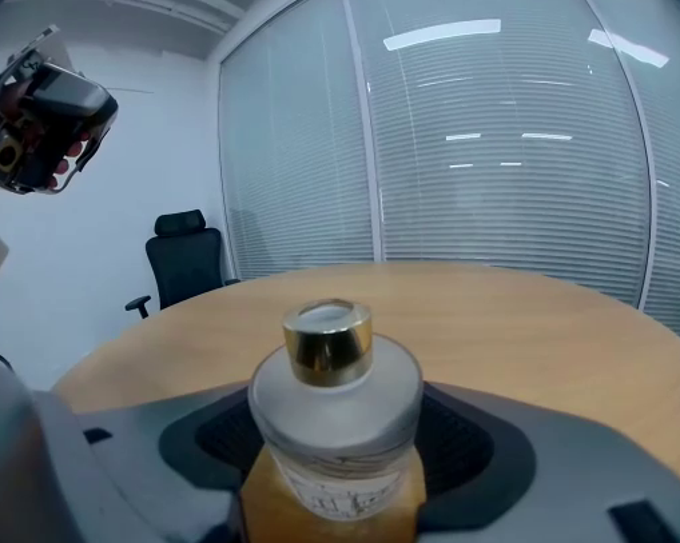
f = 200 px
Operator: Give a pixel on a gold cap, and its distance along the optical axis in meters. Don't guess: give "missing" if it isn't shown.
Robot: [329, 338], 0.059 metres
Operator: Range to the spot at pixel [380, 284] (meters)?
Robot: 0.463
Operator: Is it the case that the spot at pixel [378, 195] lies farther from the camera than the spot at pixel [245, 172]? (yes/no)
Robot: No.
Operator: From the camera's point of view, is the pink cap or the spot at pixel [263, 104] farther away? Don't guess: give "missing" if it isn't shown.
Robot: missing
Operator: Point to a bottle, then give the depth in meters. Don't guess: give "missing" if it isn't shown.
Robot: [335, 403], 0.060 metres
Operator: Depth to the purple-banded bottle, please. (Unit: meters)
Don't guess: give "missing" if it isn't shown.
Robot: missing
